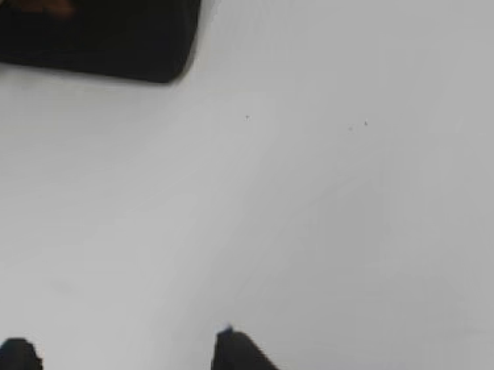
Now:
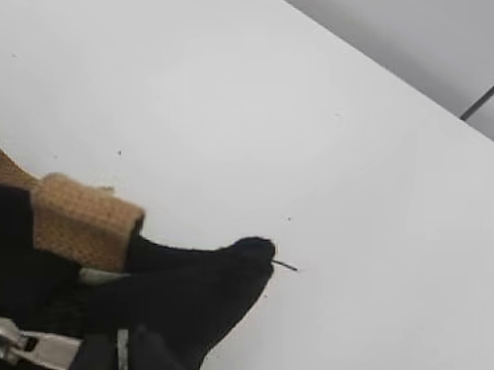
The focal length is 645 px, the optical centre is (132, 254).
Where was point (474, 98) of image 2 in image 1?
out of view
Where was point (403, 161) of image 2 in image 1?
out of view
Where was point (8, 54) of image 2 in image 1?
out of view
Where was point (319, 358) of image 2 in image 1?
out of view
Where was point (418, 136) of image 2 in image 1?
out of view
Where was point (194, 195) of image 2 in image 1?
out of view
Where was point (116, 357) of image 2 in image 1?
on the gripper
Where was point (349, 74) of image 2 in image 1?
out of view
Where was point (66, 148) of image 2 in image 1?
out of view
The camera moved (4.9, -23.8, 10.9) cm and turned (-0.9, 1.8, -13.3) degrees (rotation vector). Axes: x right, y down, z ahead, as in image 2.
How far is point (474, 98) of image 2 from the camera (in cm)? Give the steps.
Same point in image 1: out of view, so can't triangulate
Estimated depth ≈ 41.1 cm
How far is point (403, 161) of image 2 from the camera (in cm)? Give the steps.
Same point in image 1: out of view, so can't triangulate
Estimated depth ≈ 38.2 cm
